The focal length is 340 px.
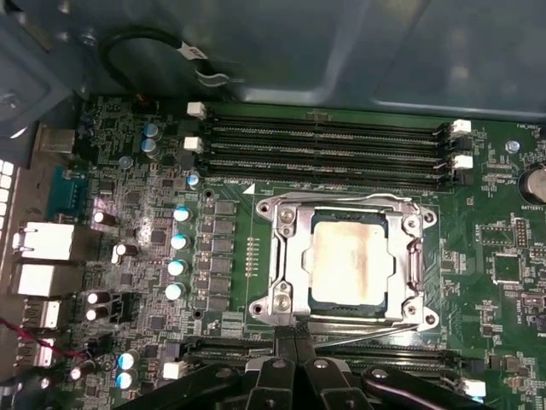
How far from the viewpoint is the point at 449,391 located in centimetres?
9.7

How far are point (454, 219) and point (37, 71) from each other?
0.215 meters

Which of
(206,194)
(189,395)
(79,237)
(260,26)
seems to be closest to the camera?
(189,395)

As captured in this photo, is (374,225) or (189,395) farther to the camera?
(374,225)

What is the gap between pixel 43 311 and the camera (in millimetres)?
165

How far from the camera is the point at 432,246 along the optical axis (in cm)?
19.0

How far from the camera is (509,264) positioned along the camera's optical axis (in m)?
0.190

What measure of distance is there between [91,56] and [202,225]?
9.8cm

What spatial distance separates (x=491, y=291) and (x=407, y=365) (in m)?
0.064

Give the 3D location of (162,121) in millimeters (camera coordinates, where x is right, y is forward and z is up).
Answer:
(-64, 199, 51)

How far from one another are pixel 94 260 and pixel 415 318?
0.176 meters

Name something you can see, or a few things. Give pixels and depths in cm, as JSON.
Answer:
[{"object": "green motherboard", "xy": [239, 256], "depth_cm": 18.7}, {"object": "thin silver metal cpu cover", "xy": [286, 256], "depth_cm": 18.2}]

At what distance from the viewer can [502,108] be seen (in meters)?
0.195

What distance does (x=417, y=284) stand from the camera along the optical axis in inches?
7.12

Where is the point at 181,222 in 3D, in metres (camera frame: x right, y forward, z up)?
(-0.050, 0.188, -0.008)

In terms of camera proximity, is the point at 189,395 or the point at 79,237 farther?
the point at 79,237

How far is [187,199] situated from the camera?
192 millimetres

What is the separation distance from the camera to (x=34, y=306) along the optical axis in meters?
0.165
